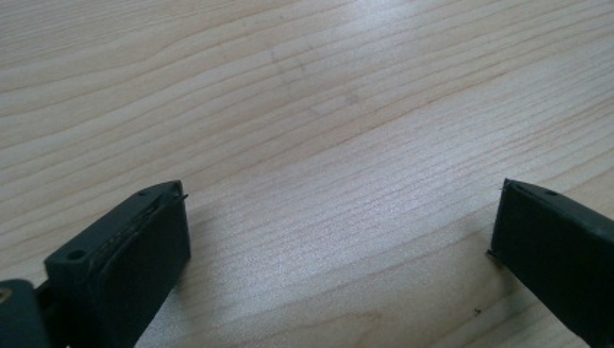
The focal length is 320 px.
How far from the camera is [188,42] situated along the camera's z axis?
13.5 cm

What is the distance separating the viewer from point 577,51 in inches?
5.15

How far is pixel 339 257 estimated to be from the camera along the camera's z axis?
97mm

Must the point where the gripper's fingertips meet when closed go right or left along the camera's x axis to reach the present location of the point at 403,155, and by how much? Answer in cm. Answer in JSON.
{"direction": "right", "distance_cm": 2.4}

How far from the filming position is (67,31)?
0.139 metres

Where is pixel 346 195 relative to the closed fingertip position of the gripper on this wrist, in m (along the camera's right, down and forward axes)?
(0.004, -0.001, -0.008)

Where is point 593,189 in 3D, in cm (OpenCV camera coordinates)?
(9.6, 0.5, 10.4)

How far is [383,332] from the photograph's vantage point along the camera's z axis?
0.088 m

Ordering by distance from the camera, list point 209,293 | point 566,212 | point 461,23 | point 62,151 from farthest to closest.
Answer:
point 461,23
point 62,151
point 209,293
point 566,212

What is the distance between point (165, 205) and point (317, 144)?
58 mm

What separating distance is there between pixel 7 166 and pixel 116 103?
0.138 feet

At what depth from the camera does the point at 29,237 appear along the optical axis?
101mm

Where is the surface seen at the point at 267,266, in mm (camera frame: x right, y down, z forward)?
(-12, 28, 96)

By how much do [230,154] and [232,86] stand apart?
0.101 feet

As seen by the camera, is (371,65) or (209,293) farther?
(371,65)

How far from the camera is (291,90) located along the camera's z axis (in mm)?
123

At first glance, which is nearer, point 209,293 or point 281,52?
point 209,293

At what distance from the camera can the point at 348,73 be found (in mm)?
127

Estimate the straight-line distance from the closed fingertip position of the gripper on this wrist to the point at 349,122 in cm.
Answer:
2.8

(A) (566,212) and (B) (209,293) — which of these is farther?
(B) (209,293)

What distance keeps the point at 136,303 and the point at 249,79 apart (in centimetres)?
9.1

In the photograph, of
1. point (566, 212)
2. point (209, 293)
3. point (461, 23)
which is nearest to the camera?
point (566, 212)

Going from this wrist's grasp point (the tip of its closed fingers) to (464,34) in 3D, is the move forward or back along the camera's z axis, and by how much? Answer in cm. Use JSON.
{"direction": "forward", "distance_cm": 2.2}

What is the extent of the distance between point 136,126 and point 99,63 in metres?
0.039

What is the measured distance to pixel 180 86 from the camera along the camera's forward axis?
12.5 centimetres

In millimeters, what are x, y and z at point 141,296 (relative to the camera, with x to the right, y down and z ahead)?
(-35, 25, 65)
